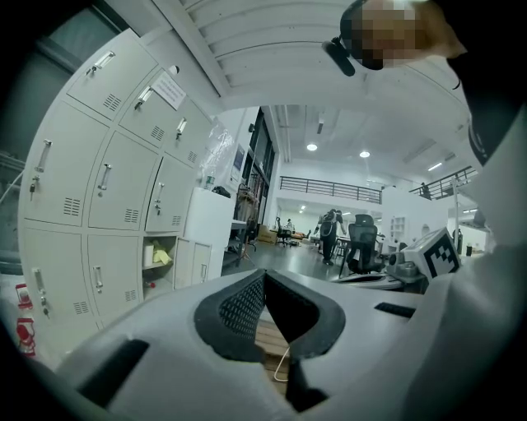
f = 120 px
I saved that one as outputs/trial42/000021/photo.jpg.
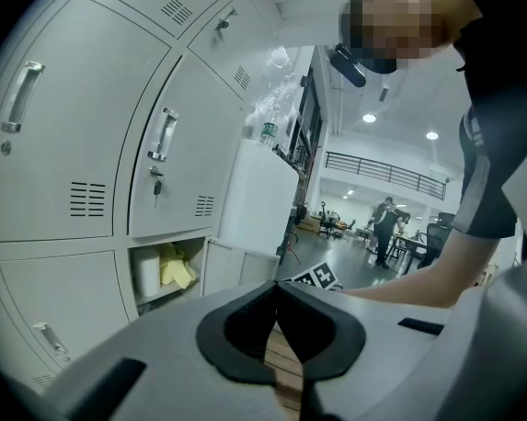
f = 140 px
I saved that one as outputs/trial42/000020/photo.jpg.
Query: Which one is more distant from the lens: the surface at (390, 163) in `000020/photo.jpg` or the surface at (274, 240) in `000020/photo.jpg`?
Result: The surface at (390, 163) in `000020/photo.jpg`.
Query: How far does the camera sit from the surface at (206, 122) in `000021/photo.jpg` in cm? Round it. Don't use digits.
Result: Eighty-one centimetres.
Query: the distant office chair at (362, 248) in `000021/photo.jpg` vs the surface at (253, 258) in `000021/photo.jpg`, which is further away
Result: The surface at (253, 258) in `000021/photo.jpg`.
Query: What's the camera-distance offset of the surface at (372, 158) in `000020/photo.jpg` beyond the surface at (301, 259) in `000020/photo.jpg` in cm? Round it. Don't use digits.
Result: Two hundred fifteen centimetres.
